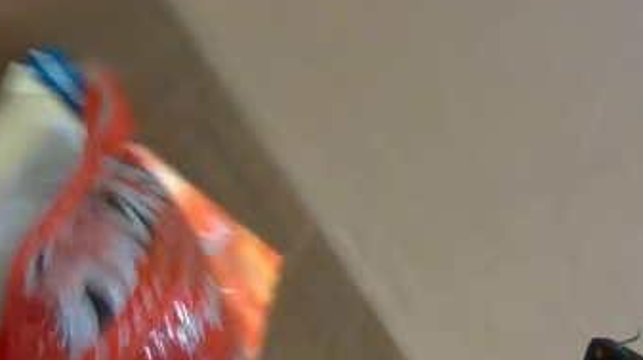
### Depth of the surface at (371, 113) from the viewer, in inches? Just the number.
14.1

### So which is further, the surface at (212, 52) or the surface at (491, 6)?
surface at (212, 52)

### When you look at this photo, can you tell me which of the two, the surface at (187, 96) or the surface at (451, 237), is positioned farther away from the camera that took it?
surface at (451, 237)

